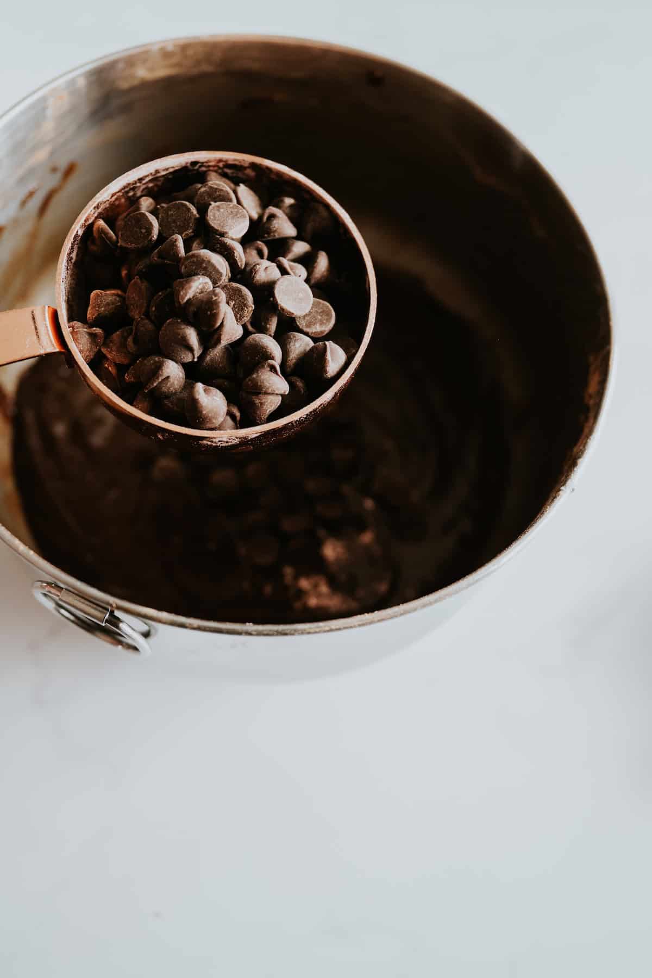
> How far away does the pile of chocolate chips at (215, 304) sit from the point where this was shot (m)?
0.337 m
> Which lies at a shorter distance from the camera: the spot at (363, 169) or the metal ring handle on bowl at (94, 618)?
the metal ring handle on bowl at (94, 618)
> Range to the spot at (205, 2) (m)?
0.463 m
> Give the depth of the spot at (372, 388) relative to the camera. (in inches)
18.2 in
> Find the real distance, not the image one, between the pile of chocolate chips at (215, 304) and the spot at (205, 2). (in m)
0.182 m
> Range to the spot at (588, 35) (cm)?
48.1 cm
